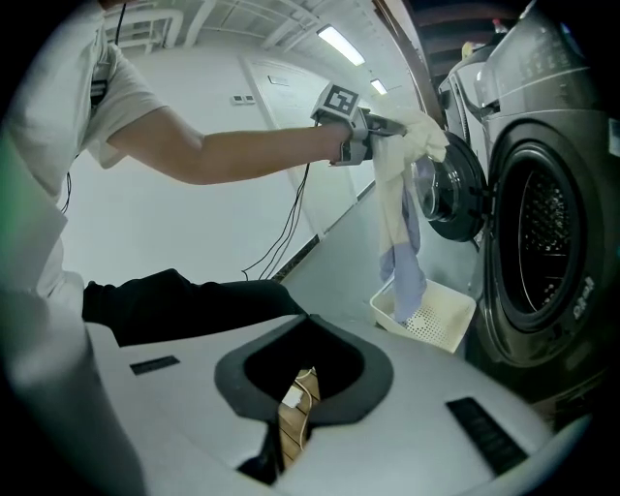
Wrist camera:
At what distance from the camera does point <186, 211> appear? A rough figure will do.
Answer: Approx. 0.68 m
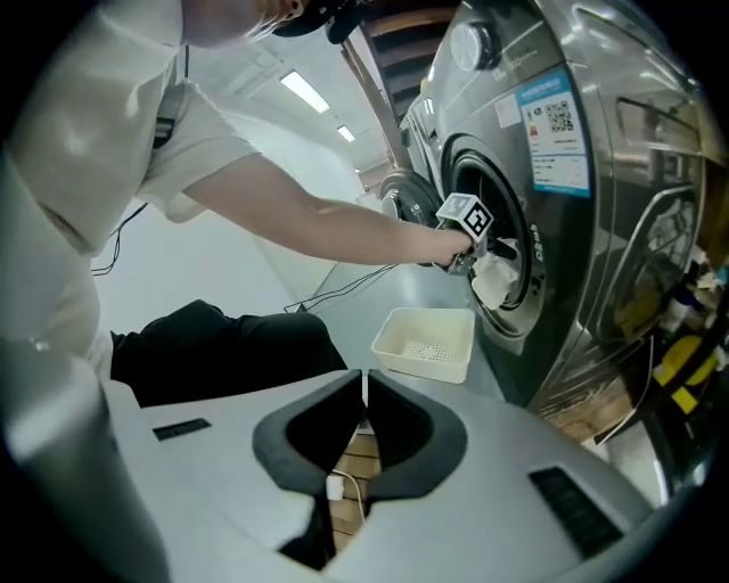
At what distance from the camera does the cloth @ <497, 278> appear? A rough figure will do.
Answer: Approx. 0.35 m
